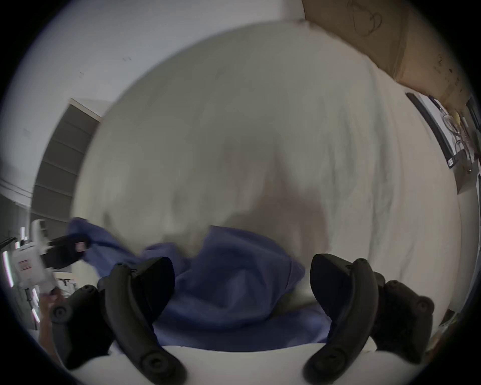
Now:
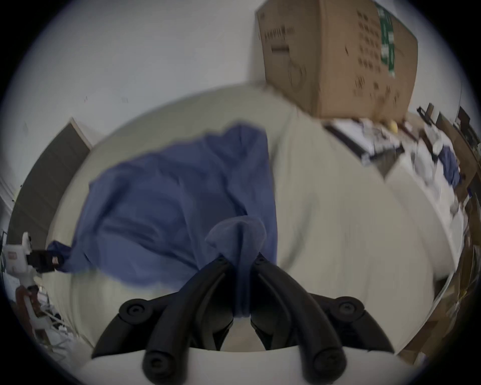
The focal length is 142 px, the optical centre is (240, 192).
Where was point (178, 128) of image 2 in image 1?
[205, 72]
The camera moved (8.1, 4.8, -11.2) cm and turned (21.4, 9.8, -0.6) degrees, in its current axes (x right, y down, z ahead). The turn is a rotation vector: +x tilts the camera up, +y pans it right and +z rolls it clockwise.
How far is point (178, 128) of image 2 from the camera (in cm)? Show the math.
Same point in image 1: (205, 72)
Lens distortion: too large to triangulate
Estimated depth: about 39.4 cm
